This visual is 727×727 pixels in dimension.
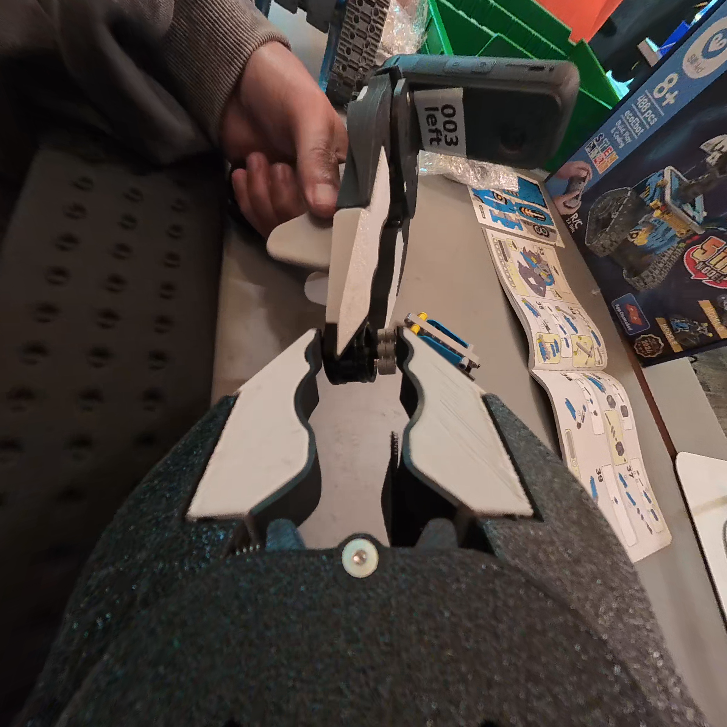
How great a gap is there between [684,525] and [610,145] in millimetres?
470

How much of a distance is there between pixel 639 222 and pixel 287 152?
451mm

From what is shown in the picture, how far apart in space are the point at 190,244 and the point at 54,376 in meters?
0.101

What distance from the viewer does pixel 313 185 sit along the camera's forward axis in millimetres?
147

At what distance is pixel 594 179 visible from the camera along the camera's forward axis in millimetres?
426

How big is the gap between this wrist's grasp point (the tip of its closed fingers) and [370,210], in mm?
55

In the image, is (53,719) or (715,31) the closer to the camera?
(53,719)

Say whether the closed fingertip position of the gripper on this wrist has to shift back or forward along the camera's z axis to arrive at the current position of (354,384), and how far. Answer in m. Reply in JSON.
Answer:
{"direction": "forward", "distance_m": 0.074}

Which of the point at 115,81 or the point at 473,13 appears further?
the point at 473,13

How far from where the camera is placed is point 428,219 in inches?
13.19

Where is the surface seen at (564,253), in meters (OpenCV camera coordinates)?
(0.289, -0.157, 0.438)

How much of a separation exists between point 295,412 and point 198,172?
0.217 meters

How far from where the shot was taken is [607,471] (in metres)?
0.301

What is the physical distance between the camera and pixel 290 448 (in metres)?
0.076

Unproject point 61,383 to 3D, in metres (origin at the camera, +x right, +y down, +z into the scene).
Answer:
(-0.139, 0.009, 0.140)

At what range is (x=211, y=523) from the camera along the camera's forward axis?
61 millimetres

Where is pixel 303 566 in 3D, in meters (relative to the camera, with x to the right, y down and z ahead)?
(-0.010, 0.034, 0.050)

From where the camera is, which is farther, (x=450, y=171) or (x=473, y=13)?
(x=473, y=13)

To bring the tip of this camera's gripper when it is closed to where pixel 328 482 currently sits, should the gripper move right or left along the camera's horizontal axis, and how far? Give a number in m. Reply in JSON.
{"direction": "left", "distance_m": 0.022}

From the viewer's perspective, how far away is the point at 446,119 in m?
0.178

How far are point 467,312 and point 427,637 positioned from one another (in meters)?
0.296

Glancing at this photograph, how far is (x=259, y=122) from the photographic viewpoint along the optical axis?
181 millimetres

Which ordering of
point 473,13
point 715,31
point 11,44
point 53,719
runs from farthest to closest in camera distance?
1. point 473,13
2. point 715,31
3. point 11,44
4. point 53,719

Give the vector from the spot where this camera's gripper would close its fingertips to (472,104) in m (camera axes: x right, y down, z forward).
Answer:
(0.060, -0.124, 0.012)

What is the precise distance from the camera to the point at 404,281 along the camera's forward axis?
0.938 feet

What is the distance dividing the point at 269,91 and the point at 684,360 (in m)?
0.650

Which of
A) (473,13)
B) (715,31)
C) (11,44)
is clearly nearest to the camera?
(11,44)
